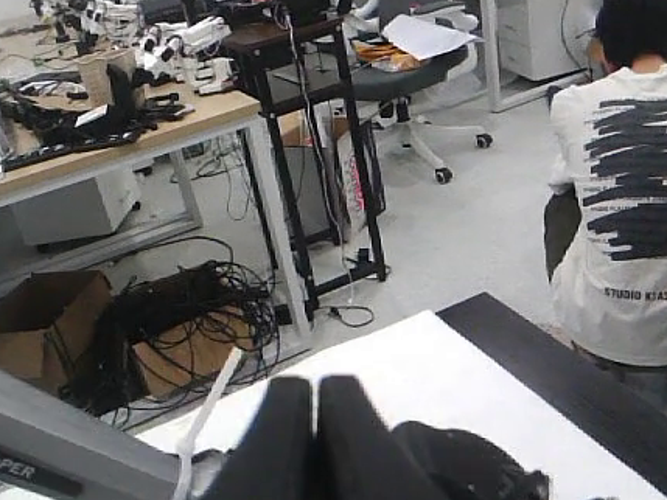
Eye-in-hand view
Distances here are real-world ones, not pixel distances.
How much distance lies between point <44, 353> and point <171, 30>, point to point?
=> 92.2 centimeters.
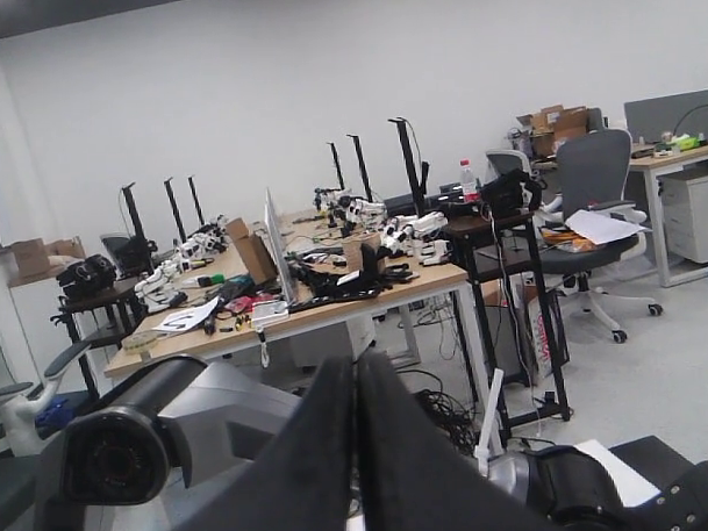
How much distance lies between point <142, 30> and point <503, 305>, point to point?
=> 348.3 centimeters.
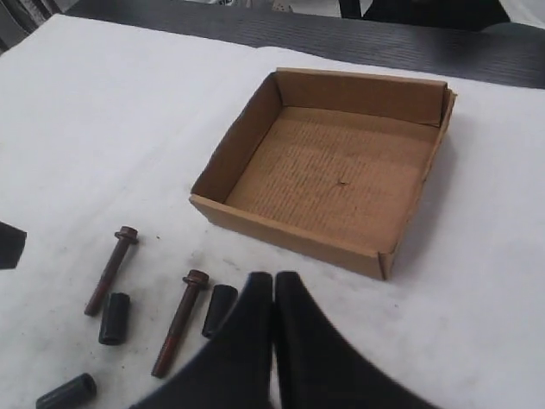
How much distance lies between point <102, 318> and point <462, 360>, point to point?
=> 24.1 centimeters.
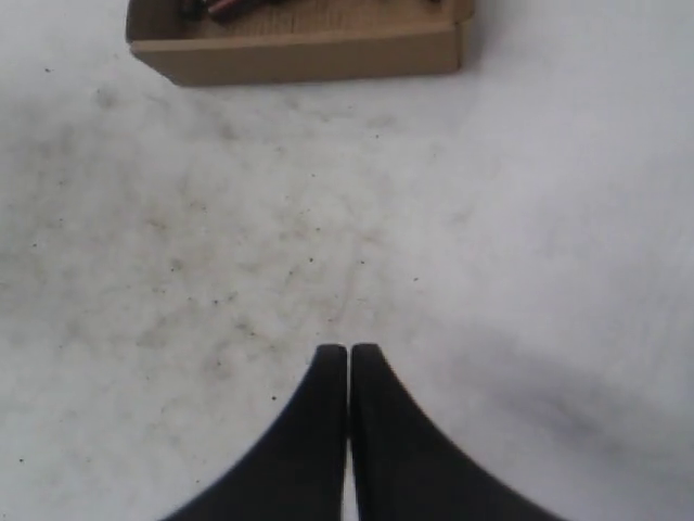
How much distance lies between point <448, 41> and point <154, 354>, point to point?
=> 19.3 centimeters.
